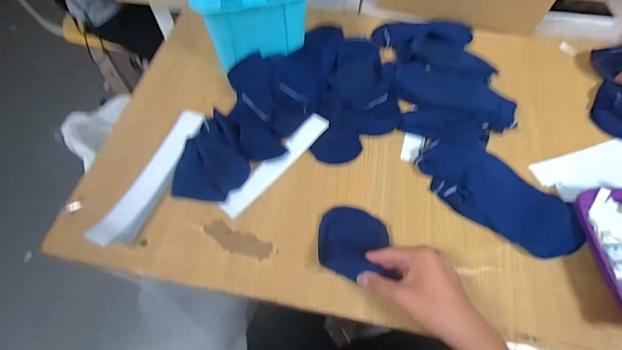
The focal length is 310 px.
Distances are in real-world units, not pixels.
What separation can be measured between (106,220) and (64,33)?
3.742 ft

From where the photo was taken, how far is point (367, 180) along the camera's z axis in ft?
1.618

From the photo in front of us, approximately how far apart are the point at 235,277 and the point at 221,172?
0.153 m

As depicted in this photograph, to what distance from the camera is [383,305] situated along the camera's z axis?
15.71 inches

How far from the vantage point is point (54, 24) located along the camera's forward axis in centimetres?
109.6

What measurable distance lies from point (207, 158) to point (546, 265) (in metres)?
0.491

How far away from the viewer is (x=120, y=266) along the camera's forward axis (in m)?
0.399

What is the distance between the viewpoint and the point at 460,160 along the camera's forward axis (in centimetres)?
47.9

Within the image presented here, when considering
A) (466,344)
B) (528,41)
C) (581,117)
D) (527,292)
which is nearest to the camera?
(466,344)

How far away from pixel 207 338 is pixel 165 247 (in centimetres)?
32.5

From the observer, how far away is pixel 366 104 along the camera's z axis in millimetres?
530

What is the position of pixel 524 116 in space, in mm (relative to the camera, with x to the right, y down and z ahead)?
(367, -102, 560)

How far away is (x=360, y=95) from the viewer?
1.751ft

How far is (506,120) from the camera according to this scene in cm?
52.8

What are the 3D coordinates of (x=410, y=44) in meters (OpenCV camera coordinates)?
(0.188, -0.248, 0.599)

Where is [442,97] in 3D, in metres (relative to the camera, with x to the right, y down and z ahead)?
(0.231, -0.137, 0.564)

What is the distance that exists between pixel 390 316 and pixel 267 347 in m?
0.322

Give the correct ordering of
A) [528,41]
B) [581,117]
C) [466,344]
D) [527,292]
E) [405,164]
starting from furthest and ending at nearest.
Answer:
[528,41] → [581,117] → [405,164] → [527,292] → [466,344]

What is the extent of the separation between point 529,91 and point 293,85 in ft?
1.405

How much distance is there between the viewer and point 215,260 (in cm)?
41.7

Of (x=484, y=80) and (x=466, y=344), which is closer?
(x=466, y=344)

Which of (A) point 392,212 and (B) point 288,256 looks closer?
(B) point 288,256

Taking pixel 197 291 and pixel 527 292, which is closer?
pixel 527 292
